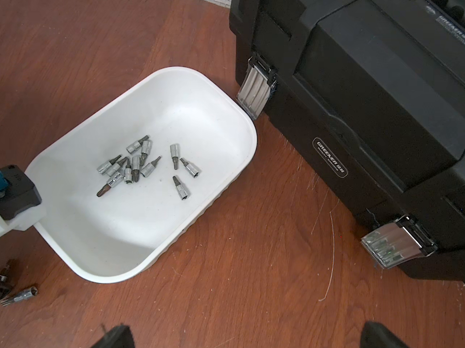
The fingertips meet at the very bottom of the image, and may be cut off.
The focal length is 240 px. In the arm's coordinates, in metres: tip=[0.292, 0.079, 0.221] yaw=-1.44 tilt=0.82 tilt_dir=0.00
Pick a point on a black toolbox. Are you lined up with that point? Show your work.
Black toolbox: at (411, 80)
Where the gripper would land if lowered straight down: (226, 311)
Offset right in the image ≈ 0.138 m
Offset up in the image ≈ 0.175 m
Image right, in the arm's axes = (cos(yaw), sin(yaw)) = (cos(-1.44), sin(-1.44)) = (0.130, -0.991)
Image up, in the arm's axes = (-sin(yaw), cos(yaw)) = (0.991, 0.130)
Move = offset right × image right + offset up × image up = 0.138 × (0.130, -0.991) + 0.175 × (0.991, 0.130) = (0.191, -0.114) m
Goal = tip + move = (0.292, 0.079) + (0.191, -0.114) = (0.483, -0.035) m
Distance to move = √(0.191² + (-0.114)²) = 0.222 m
Lined up (within 0.02 m)? 0.222 ≥ 0.02, so no
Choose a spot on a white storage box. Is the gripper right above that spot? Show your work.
White storage box: at (109, 235)
Where the gripper would land if lowered straight down: (226, 311)
Offset right in the image ≈ -0.147 m
Offset up in the image ≈ 0.080 m
Image right, in the arm's axes = (cos(yaw), sin(yaw)) = (cos(-1.44), sin(-1.44)) = (0.130, -0.991)
Image up, in the arm's axes = (-sin(yaw), cos(yaw)) = (0.991, 0.130)
Move = offset right × image right + offset up × image up = -0.147 × (0.130, -0.991) + 0.080 × (0.991, 0.130) = (0.060, 0.156) m
Goal = tip + move = (0.292, 0.079) + (0.060, 0.156) = (0.352, 0.235) m
Distance to move = √(0.060² + 0.156²) = 0.167 m
Lined up (within 0.02 m)? 0.167 ≥ 0.02, so no
